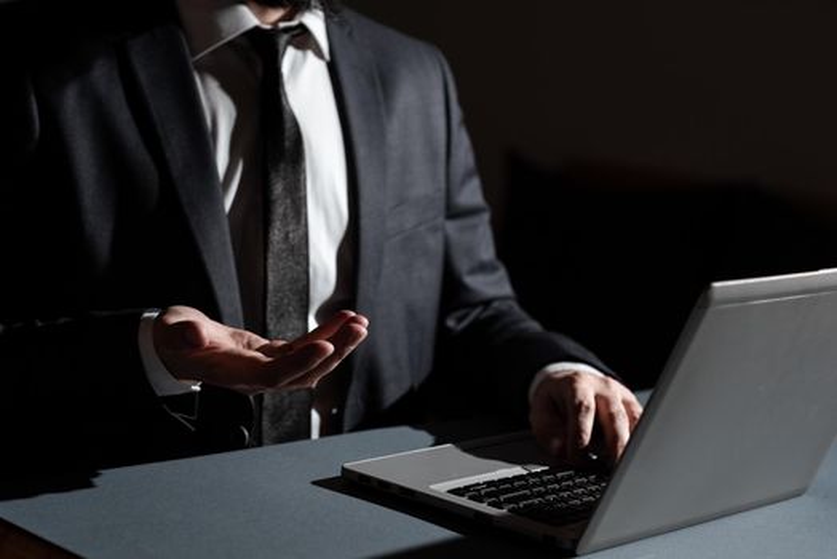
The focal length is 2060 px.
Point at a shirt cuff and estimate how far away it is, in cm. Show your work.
Location: (157, 364)
Edge pixels: (139, 320), (176, 395)
Size in pixels = √((176 − 139)² + (395 − 320)²) = 84 px
Real size ≈ 8.7 cm
Depth = focal length × real size / size in pixels = 2060 × 8.7 / 84 = 213.4 cm
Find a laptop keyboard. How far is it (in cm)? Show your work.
Location: (540, 494)
Edge pixels: (449, 492), (601, 494)
Size in pixels = √((601 − 449)² + (494 − 492)²) = 152 px
Real size ≈ 14.6 cm
Depth = focal length × real size / size in pixels = 2060 × 14.6 / 152 = 197.9 cm
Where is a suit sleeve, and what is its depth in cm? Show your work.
Location: (487, 288)
Edge pixels: (440, 55), (523, 409)
Size in pixels = √((523 − 440)² + (409 − 55)²) = 364 px
Real size ≈ 47.0 cm
Depth = focal length × real size / size in pixels = 2060 × 47.0 / 364 = 266.0 cm
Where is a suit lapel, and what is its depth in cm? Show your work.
Location: (361, 149)
Edge pixels: (339, 15), (371, 309)
Size in pixels = √((371 − 339)² + (309 − 15)²) = 296 px
Real size ≈ 37.0 cm
Depth = focal length × real size / size in pixels = 2060 × 37.0 / 296 = 257.5 cm
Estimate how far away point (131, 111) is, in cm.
240.6
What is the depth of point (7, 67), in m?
2.379
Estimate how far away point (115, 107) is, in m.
2.391
